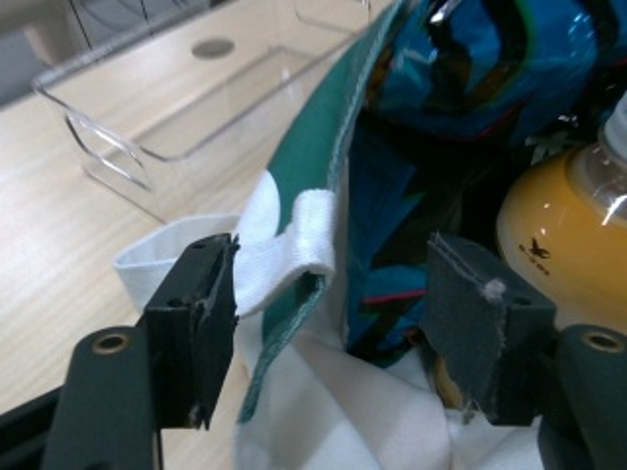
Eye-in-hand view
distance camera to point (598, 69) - 11.3 centimetres
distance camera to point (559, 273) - 11.5 centimetres
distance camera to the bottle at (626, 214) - 10.5 centimetres
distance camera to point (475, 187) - 14.8 centimetres
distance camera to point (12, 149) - 36.5 centimetres
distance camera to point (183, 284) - 7.6 centimetres
